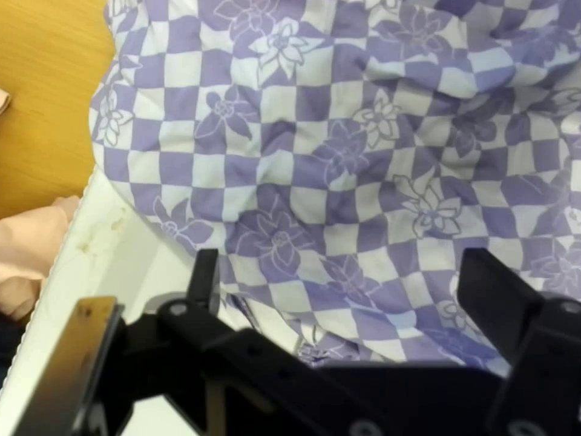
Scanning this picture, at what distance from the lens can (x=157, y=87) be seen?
0.663 ft

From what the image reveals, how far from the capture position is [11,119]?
339mm

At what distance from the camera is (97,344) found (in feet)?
0.30

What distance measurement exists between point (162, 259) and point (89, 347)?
13.1cm

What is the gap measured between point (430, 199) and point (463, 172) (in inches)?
0.83

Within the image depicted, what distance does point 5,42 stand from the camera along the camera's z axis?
0.33 m

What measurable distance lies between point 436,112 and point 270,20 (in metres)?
0.08

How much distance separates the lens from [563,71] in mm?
204

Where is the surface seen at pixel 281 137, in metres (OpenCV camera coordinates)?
(-0.004, -0.036, 0.201)

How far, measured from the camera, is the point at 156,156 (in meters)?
0.20

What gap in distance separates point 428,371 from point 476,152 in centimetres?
14.7

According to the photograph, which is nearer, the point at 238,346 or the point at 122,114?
the point at 238,346

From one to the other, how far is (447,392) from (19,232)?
1.041 ft

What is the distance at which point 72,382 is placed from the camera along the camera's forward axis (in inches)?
3.13

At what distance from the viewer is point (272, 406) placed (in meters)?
0.08

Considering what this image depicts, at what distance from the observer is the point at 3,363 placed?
0.29m

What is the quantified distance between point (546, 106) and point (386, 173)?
81 mm

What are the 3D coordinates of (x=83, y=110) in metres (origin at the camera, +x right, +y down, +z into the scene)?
(-0.165, -0.086, 0.346)

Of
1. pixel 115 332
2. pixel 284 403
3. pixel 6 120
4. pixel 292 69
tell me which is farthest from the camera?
pixel 6 120

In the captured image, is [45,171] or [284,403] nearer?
[284,403]

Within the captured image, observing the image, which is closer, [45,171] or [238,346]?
[238,346]

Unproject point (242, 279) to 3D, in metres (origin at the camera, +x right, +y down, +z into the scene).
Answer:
(-0.022, 0.029, 0.205)

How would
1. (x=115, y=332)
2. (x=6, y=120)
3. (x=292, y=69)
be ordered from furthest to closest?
(x=6, y=120)
(x=292, y=69)
(x=115, y=332)
